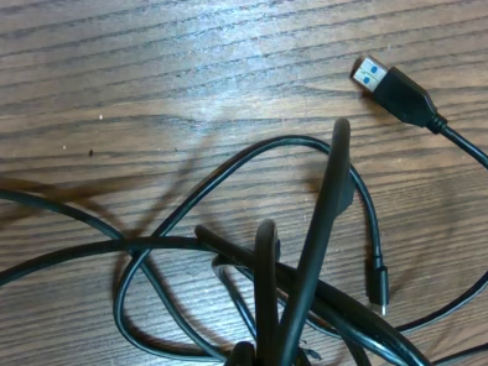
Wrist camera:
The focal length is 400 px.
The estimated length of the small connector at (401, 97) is 2.0 in.
